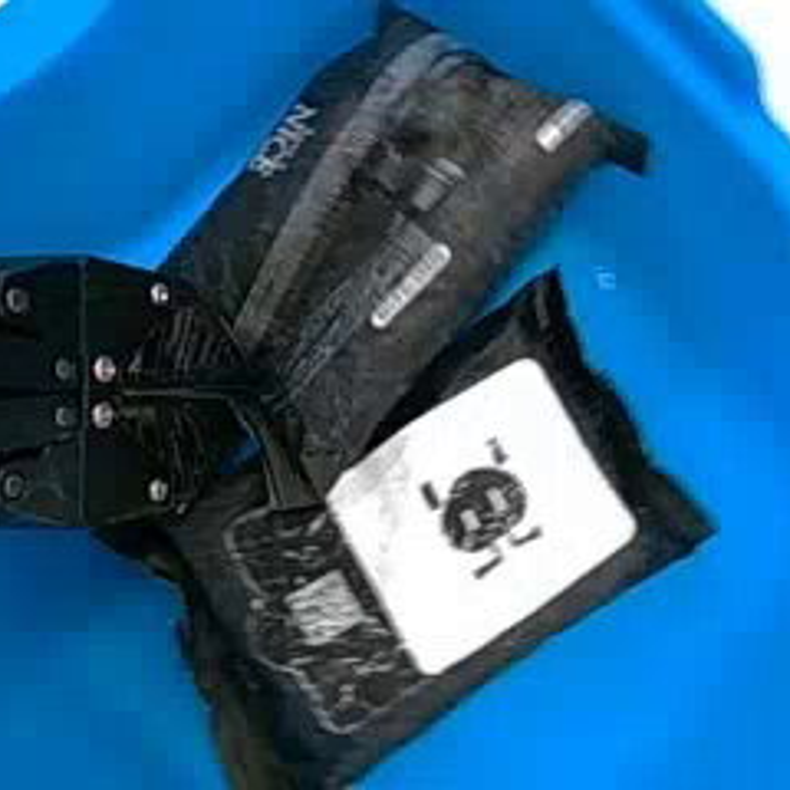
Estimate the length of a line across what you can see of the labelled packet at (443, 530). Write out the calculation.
Real span: about 13.6 cm
Edges: (204, 687), (626, 412)
Span in pixels = sqrt((626 - 204)^2 + (687 - 412)^2) = 504 px
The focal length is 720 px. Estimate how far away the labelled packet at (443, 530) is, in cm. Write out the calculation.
Distance from the camera = focal length * real span / span in pixels = 720 * 13.6 / 504 = 19.4 cm
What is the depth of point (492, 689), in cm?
20.1
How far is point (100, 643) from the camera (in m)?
0.192
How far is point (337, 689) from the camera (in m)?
0.182
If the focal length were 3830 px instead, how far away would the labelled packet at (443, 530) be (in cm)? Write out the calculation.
Distance from the camera = focal length * real span / span in pixels = 3830 * 13.6 / 504 = 103.3 cm
